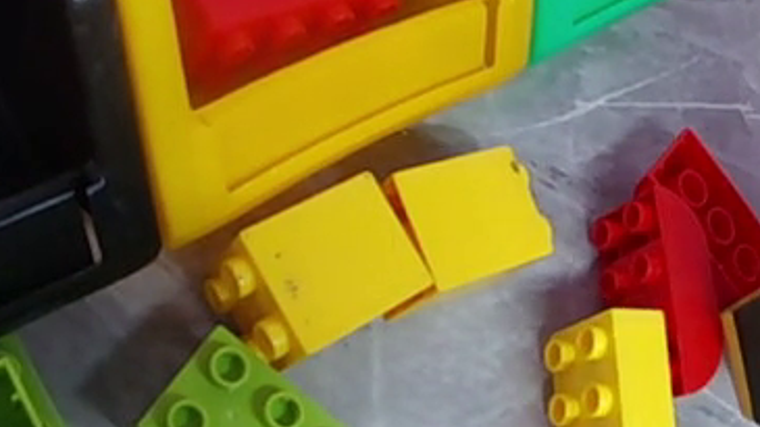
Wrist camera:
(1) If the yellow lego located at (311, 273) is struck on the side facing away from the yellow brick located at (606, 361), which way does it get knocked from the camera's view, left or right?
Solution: Right.
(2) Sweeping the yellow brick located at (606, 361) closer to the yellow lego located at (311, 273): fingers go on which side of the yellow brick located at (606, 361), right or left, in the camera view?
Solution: Right.
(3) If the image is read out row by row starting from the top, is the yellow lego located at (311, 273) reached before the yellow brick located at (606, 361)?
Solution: Yes.
